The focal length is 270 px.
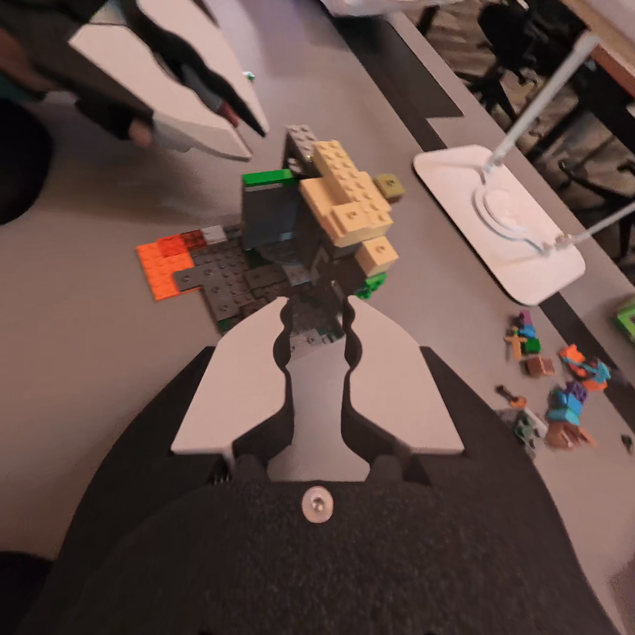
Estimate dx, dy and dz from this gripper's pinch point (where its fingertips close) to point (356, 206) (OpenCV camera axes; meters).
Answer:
(0.020, -0.049, -0.005)

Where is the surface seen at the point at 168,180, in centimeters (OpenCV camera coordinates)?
(-13.1, -12.0, 23.4)

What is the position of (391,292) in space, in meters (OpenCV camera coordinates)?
(0.069, -0.023, 0.250)

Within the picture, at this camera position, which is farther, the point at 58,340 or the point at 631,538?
the point at 631,538

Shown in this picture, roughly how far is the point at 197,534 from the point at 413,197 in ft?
1.142

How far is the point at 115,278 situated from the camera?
19.1cm

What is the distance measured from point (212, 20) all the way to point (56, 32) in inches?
3.11

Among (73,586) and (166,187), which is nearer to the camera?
(73,586)

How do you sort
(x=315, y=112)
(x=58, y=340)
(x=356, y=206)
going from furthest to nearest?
1. (x=315, y=112)
2. (x=58, y=340)
3. (x=356, y=206)

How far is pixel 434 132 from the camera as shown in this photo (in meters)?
0.381

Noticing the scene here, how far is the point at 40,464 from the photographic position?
0.143 meters

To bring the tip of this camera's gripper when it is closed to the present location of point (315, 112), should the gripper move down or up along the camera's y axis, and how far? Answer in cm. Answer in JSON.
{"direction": "up", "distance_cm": 24.1}

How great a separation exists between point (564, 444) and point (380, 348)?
24.3 centimetres

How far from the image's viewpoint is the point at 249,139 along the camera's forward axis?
28.0 centimetres

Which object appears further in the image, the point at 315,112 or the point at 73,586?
the point at 315,112

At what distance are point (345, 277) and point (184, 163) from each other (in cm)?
19.5

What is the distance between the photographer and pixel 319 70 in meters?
0.364

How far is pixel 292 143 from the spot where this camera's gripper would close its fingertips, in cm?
11.1

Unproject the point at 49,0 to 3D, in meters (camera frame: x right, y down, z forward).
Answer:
(-0.125, -0.147, 0.124)

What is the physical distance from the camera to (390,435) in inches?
2.57

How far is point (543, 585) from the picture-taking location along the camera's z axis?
0.133 feet

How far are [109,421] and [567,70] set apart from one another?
48.7 cm

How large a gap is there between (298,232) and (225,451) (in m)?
0.182

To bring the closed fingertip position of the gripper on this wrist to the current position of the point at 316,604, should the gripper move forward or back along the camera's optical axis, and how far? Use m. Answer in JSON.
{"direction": "back", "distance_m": 0.105}

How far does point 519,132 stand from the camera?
12.63 inches

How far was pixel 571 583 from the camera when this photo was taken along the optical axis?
44 mm

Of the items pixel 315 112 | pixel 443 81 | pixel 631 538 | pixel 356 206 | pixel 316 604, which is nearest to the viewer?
pixel 316 604
